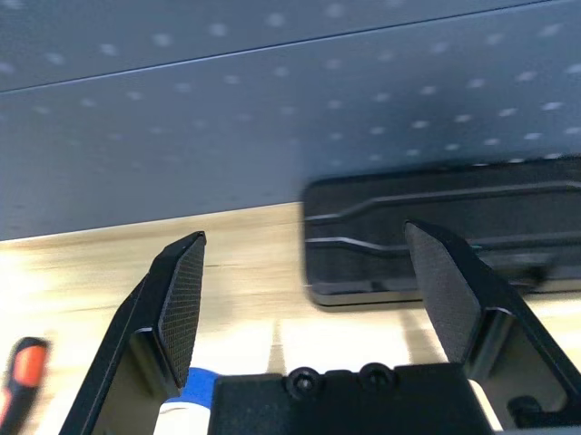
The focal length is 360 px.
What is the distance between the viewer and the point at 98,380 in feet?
0.221

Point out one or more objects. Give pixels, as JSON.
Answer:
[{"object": "black case", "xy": [386, 222]}]

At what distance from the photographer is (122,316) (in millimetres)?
82

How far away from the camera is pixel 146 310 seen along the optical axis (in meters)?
0.084

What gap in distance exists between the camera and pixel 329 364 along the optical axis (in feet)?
0.764

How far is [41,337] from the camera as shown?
247mm

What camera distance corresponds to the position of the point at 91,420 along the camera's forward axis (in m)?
0.062

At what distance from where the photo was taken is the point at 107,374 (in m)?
0.068
